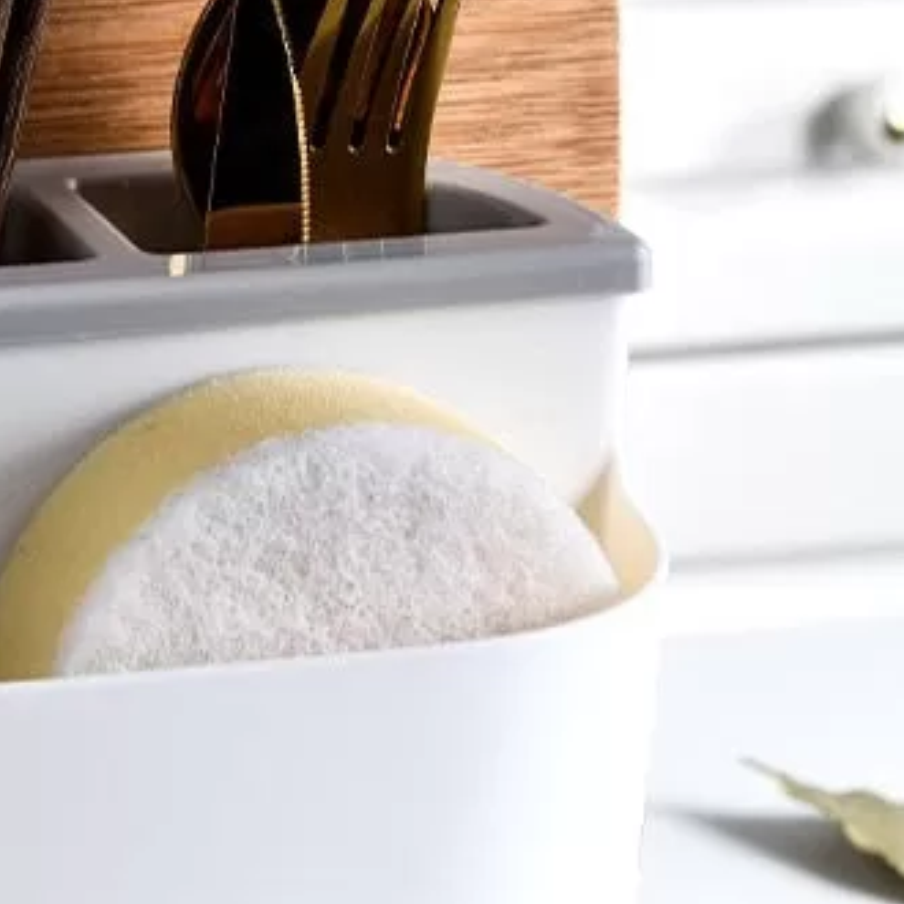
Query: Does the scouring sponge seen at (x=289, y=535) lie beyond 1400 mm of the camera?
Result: No
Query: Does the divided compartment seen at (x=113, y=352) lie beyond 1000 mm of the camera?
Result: No
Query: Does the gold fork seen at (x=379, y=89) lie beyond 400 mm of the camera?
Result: Yes
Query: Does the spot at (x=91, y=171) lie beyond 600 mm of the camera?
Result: Yes
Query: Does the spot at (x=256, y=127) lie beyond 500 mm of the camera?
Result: Yes
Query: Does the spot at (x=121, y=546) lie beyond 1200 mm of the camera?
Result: No
